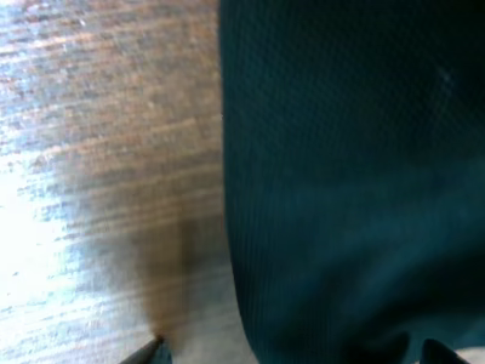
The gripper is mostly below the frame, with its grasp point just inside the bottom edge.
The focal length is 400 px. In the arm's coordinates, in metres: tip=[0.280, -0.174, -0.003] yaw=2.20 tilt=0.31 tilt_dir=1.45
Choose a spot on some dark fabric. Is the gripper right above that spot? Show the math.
Dark fabric: at (456, 129)
Spot straight below the gripper: (295, 357)
Error right in the image ≈ 0.030 m
Error up in the image ≈ 0.056 m
Image right, in the arm's axes = (cos(yaw), sin(yaw)) = (cos(2.20), sin(2.20)) = (-0.589, 0.808)
Image up, in the arm's axes = (-sin(yaw), cos(yaw)) = (-0.808, -0.589)
Move = error right × image right + error up × image up = 0.030 × (-0.589, 0.808) + 0.056 × (-0.808, -0.589) = (-0.063, -0.009) m
New position = tip + move = (0.280, -0.174) + (-0.063, -0.009) = (0.217, -0.183) m
Length of the move = √((-0.063)² + (-0.009)²) = 0.064 m
Lined up (within 0.02 m)? 0.064 ≥ 0.02, so no
